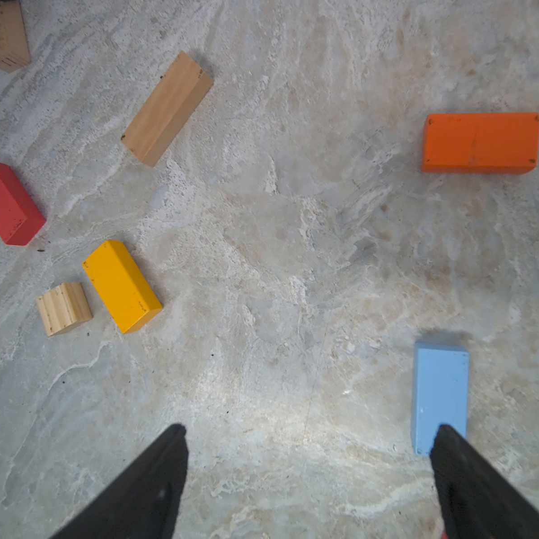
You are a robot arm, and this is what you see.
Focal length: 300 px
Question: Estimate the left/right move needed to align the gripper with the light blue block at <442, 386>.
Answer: Should be 7.7 cm right.

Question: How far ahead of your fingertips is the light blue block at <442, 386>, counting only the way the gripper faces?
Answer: I'd say 7.2 cm.

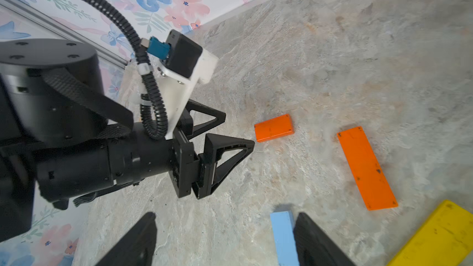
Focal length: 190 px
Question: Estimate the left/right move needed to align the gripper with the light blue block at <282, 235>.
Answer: Should be 7.4 cm right.

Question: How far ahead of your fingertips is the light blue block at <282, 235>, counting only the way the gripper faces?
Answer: I'd say 9.7 cm.

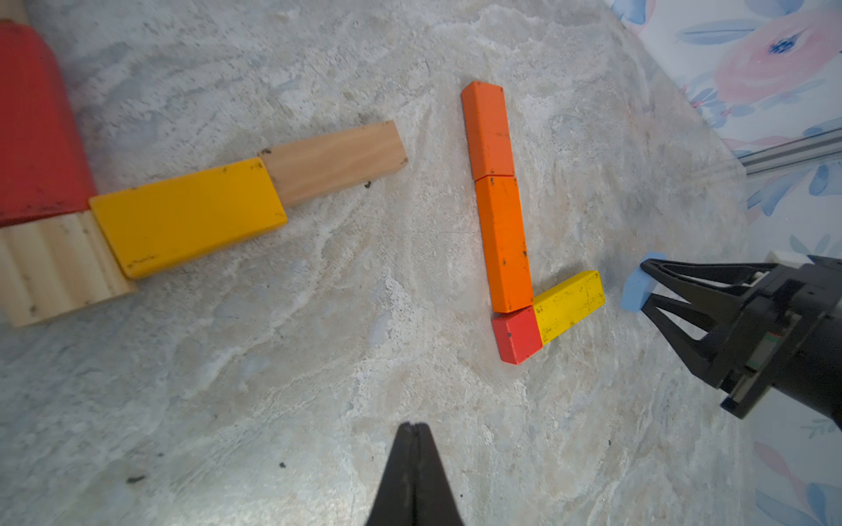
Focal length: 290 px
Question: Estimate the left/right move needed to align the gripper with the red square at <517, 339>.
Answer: Should be 7.0 cm right.

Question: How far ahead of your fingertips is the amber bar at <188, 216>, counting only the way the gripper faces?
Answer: I'd say 5.1 cm.

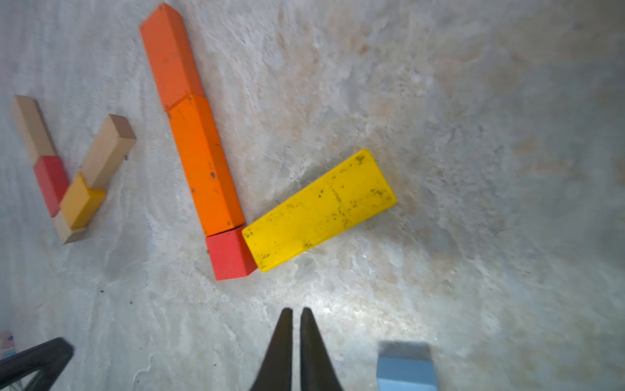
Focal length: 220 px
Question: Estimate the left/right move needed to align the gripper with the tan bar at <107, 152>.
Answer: Should be 17.0 cm left.

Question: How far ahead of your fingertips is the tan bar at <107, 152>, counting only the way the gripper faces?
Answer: I'd say 12.5 cm.

